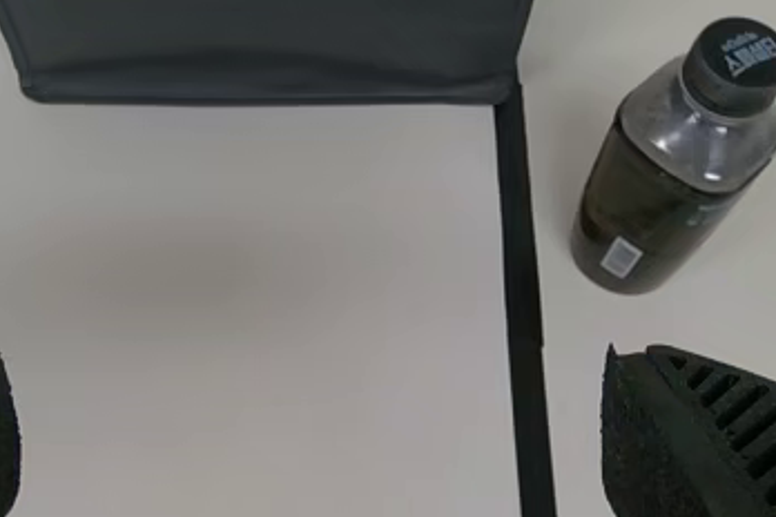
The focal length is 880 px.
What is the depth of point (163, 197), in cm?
50.2
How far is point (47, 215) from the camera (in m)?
0.494
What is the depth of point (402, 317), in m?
0.477
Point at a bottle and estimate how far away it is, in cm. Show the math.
Position in the image: (694, 134)
Endpoints: (621, 105), (737, 198)
Size in the image = sqrt((737 - 621)^2 + (198 - 105)^2) = 149 px
Actual size: about 6.6 cm
Distance from the camera = focal length * actual size / size in the image = 880 * 6.6 / 149 = 39.0 cm
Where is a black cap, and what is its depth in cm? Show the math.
Position in the image: (739, 61)
Endpoints: (711, 111), (762, 25)
Size in the image = sqrt((762 - 711)^2 + (111 - 25)^2) = 100 px
Actual size: about 4.2 cm
Distance from the camera = focal length * actual size / size in the image = 880 * 4.2 / 100 = 37.0 cm
